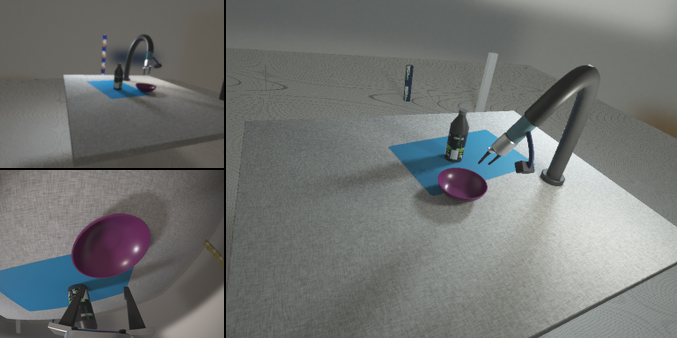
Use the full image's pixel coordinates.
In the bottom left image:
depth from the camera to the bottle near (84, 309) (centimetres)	26
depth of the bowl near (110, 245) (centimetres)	25
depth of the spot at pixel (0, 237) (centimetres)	13
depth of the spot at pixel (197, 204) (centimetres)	24
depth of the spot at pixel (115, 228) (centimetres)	22
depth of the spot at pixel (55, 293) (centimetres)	32
